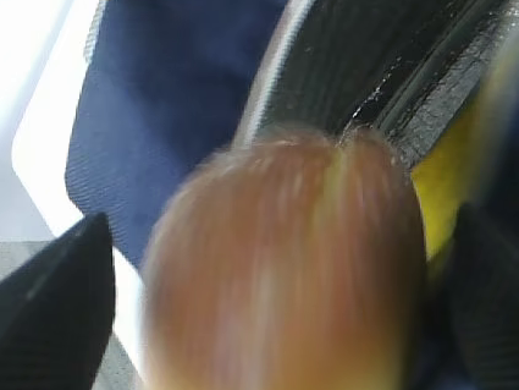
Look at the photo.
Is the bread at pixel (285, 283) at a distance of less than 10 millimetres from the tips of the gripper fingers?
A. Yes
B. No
B.
